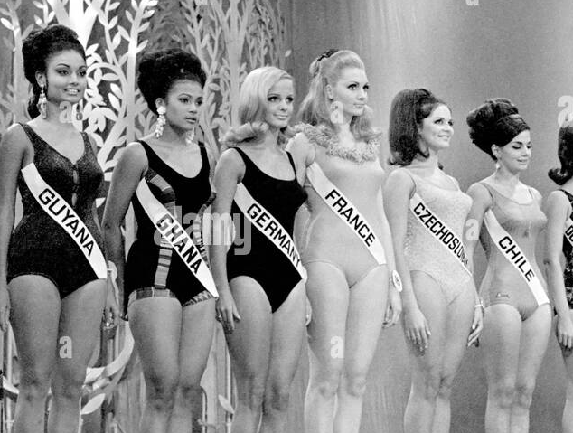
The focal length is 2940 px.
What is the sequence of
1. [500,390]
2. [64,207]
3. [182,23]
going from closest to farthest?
[64,207] → [500,390] → [182,23]

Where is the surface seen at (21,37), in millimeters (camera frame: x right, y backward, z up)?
(-1329, -14746, 897)

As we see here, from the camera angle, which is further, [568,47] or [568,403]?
[568,47]

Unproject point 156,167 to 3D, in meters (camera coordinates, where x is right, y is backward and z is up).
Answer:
(-0.37, -8.43, 0.14)

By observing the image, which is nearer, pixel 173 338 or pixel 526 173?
pixel 173 338

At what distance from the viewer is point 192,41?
14856mm

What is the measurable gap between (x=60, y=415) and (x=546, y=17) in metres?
8.00

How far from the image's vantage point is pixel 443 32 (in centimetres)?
1630

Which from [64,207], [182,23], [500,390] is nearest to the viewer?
[64,207]

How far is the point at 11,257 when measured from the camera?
8129 millimetres

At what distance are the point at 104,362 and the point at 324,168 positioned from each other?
218 inches

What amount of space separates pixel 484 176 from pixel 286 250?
7.63 m

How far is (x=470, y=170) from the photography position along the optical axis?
16.1m

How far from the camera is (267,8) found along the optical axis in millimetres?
15551

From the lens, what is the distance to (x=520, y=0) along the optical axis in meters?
16.0

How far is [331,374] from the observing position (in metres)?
9.18

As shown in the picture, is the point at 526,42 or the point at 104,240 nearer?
the point at 104,240

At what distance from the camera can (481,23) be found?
16.1 metres

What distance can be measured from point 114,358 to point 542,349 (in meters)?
4.91

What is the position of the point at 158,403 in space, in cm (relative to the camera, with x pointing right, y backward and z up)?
(-37, -840, -53)

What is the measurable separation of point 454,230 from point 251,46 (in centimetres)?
548

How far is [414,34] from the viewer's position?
16487 mm

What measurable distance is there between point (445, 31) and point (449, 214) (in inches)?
261
